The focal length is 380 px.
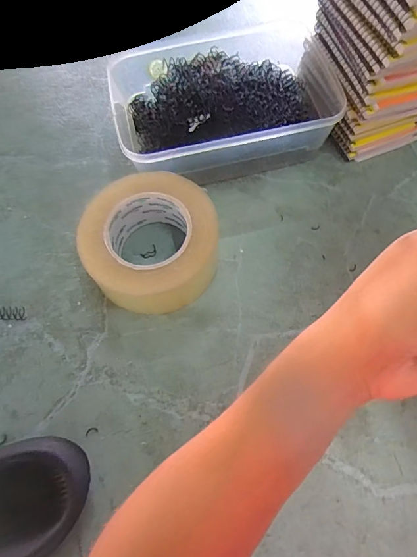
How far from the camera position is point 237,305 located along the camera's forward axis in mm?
370

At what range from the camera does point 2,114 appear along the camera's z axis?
1.648 feet

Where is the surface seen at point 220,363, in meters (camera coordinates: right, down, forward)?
(0.011, 0.078, 0.347)

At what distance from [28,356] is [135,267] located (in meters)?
0.14

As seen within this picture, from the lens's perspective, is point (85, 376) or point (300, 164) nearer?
point (85, 376)

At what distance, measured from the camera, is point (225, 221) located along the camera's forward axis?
0.41m

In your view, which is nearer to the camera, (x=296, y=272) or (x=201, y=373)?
(x=201, y=373)

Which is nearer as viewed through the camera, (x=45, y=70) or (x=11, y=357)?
(x=11, y=357)

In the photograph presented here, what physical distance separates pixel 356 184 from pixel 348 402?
31.4 centimetres

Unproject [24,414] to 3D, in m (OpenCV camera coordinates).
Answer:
(-0.165, 0.122, 0.338)

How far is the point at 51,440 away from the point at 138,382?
0.09 meters

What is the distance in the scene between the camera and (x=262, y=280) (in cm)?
38.1

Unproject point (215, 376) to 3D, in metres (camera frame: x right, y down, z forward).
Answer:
(0.006, 0.089, 0.343)

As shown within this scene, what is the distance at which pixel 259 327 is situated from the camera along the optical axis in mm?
362

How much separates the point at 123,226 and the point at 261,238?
0.14 meters

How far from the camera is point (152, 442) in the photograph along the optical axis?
32.2 centimetres

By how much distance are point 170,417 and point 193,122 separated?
0.30 metres

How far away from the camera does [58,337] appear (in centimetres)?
36.7

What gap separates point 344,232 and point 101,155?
0.30 m

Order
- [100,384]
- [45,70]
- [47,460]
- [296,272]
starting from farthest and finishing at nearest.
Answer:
[45,70] → [296,272] → [100,384] → [47,460]

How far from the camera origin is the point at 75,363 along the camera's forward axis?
0.35m

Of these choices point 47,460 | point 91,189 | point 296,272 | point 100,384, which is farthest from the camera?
point 91,189

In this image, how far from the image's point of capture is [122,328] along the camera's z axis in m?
0.37
